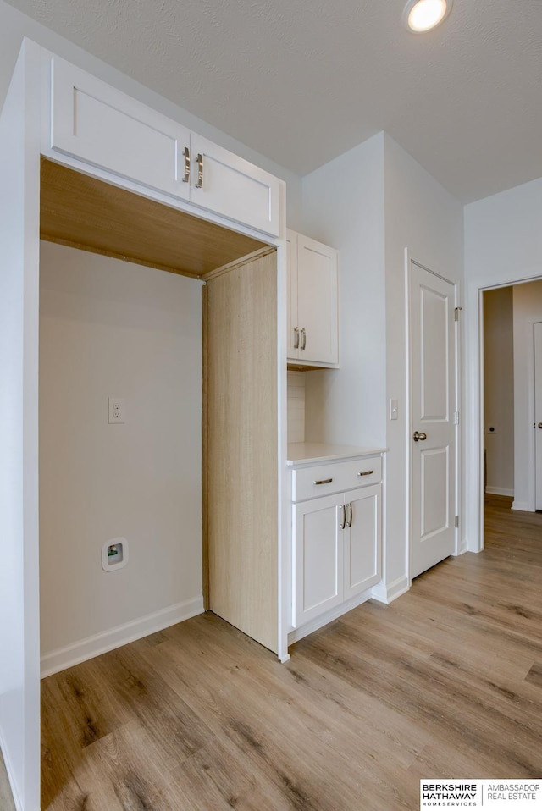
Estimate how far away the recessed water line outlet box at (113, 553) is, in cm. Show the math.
Edges: (113, 539), (113, 571)
Actual size: about 15.9 cm
Size in pixels = 571 - 539 = 32 px
Focal length: about 400 px
Depth = focal length * actual size / size in pixels = 400 * 15.9 / 32 = 198.8 cm
